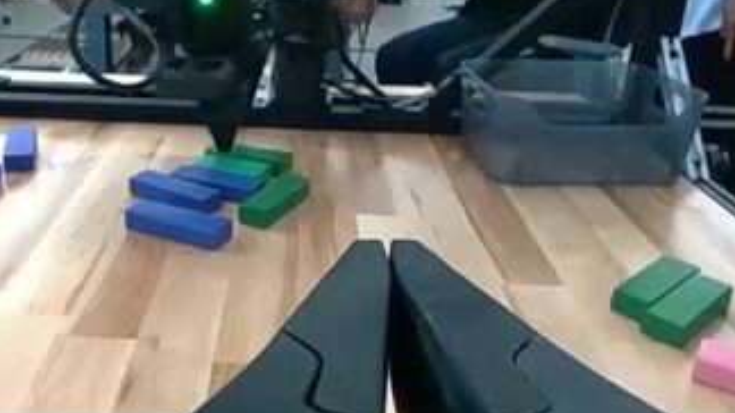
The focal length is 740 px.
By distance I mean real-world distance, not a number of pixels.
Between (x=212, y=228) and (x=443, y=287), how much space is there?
1.438 ft

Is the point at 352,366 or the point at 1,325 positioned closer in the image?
the point at 352,366

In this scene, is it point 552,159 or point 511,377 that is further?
point 552,159

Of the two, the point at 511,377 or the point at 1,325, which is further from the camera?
the point at 1,325

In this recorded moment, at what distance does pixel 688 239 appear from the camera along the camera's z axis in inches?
22.76

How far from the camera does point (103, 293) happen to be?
44.8cm

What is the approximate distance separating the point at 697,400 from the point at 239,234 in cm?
30.7

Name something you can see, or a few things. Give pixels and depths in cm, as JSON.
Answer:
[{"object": "table", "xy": [389, 200], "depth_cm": 60.9}]

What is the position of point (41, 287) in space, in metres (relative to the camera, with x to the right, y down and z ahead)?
(-0.202, 0.050, 0.448)

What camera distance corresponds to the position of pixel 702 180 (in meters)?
0.685

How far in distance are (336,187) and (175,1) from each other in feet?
0.664

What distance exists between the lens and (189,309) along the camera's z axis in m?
0.440

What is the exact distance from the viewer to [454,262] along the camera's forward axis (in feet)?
1.708

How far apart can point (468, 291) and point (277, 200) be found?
0.479 metres

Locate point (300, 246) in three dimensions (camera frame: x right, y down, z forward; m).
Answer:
(-0.048, 0.028, 0.525)

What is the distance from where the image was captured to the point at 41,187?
582mm

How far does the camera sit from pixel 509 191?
0.646 m

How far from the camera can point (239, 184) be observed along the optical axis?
0.581 metres
